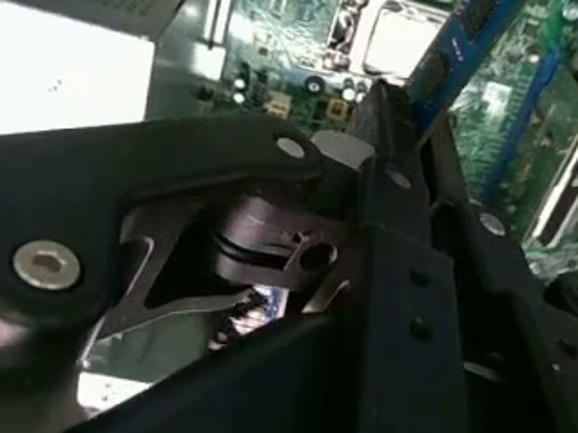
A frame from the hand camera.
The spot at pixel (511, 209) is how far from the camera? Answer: 35.5 centimeters
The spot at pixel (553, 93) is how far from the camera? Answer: 33.7 centimeters
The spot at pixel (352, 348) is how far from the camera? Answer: 8.3 centimeters
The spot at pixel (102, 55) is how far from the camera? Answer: 22.9 centimeters
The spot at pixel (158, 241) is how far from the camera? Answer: 10.0 centimeters
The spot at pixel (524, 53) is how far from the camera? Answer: 35.6 centimeters
